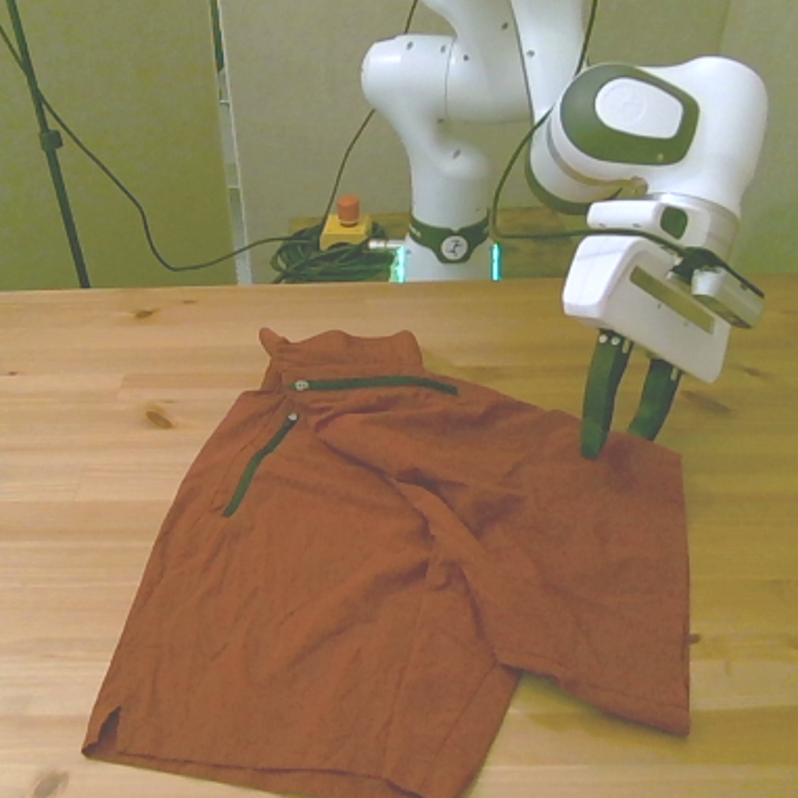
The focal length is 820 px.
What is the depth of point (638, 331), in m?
0.65
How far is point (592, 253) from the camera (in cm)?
64.0
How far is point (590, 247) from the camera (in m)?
0.65
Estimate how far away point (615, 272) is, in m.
0.62
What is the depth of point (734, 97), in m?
0.67
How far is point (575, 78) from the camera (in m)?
0.68
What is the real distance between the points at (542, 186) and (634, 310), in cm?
18.8
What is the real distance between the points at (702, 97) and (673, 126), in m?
0.04
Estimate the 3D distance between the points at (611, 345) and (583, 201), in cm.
17.6
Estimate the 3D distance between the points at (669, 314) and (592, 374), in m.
0.08
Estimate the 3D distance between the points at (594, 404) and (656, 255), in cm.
12.7
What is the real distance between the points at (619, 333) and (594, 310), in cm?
4.1
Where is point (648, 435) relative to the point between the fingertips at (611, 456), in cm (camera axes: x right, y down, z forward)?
3.6, -1.6, 1.2
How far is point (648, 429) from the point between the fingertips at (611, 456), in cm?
4.5
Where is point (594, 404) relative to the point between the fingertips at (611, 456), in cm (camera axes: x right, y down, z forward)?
-2.1, -4.5, -2.1
